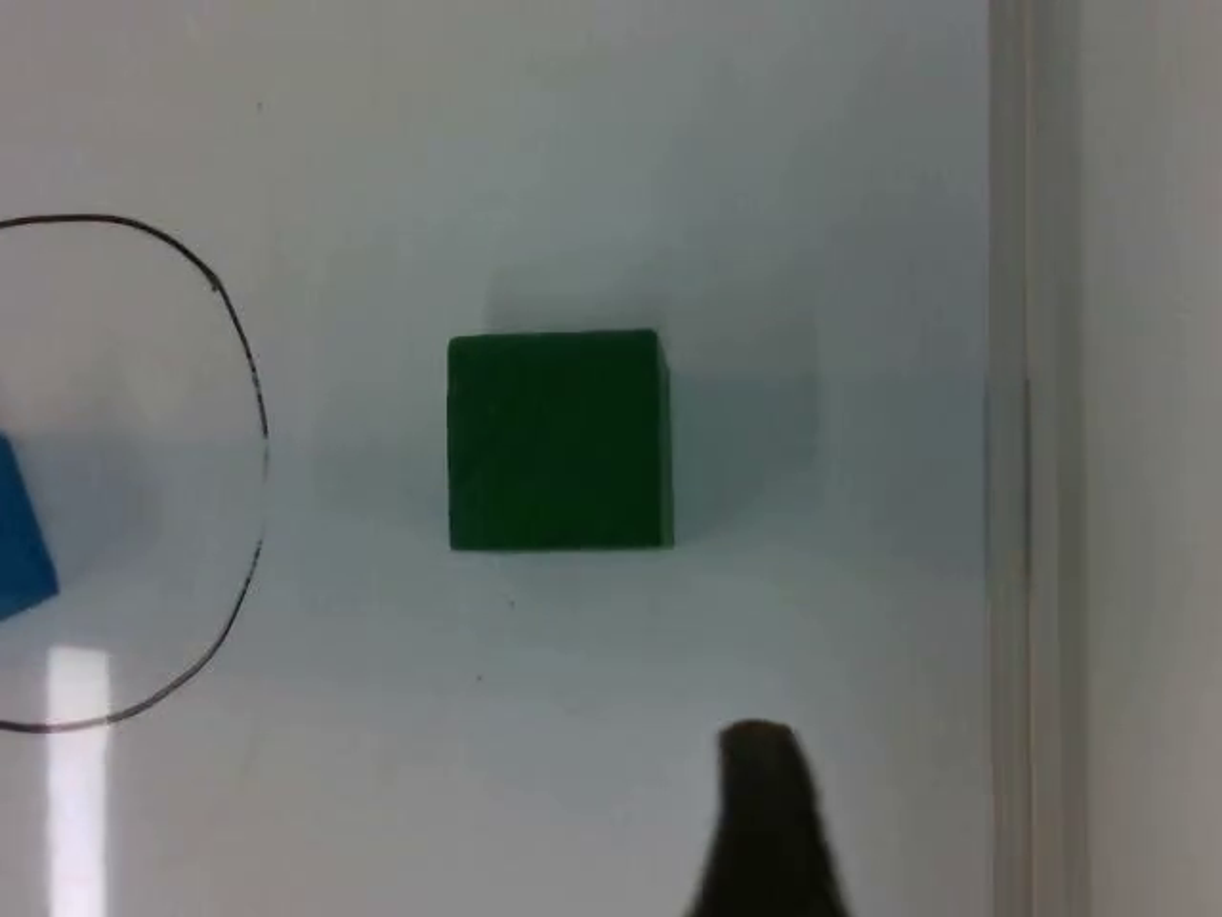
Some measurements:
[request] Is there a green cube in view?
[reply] yep
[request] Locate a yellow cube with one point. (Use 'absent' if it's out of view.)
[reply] absent
